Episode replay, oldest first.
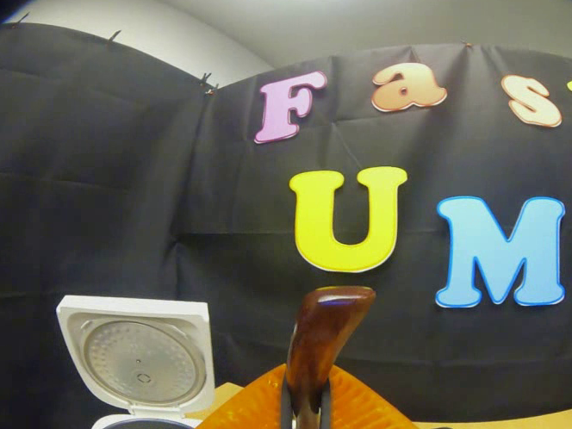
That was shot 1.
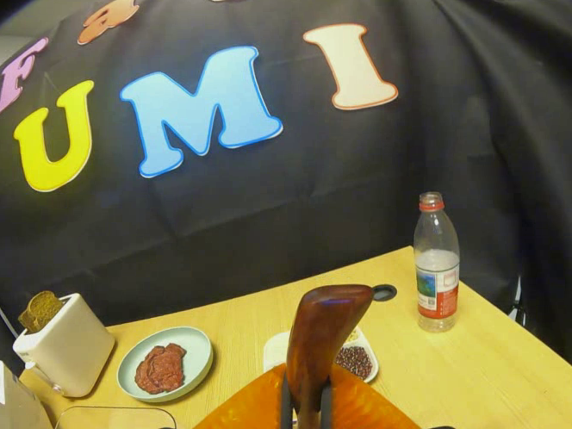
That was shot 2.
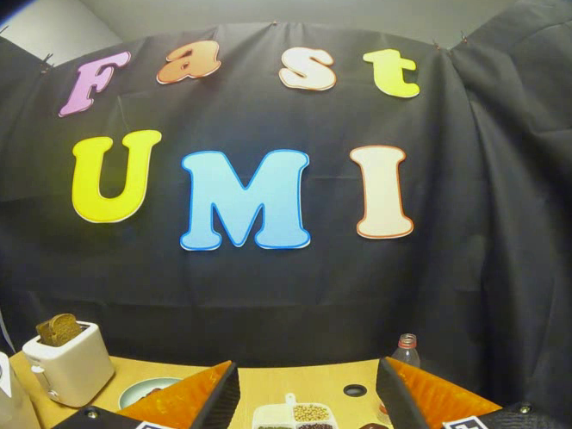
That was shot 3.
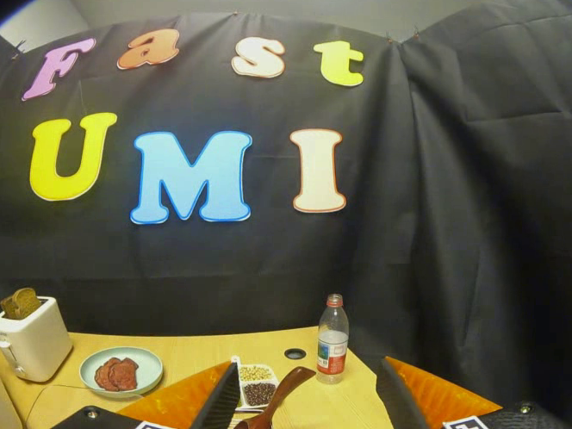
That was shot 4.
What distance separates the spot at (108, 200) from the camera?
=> About 26.8 inches
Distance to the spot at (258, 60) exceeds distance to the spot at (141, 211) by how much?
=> About 5.4 inches
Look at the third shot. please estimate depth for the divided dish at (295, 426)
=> About 13.6 inches
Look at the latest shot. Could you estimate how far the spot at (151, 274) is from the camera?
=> About 27.5 inches
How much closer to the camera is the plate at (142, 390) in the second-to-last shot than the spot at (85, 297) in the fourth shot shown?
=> 7.9 inches
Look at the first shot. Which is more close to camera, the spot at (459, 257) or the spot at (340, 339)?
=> The spot at (340, 339)
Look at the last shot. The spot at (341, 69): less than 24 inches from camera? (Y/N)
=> N
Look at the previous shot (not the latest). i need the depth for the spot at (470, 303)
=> About 23.1 inches
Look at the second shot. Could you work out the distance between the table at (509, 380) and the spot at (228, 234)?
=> About 24.0 inches
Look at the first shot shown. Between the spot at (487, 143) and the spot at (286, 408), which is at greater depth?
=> The spot at (487, 143)
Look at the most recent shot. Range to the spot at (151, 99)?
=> About 28.8 inches
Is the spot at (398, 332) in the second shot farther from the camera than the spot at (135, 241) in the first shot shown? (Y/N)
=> N
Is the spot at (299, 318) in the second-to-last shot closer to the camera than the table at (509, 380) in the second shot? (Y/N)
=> N
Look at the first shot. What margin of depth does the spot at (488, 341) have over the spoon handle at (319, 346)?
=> About 14.4 inches
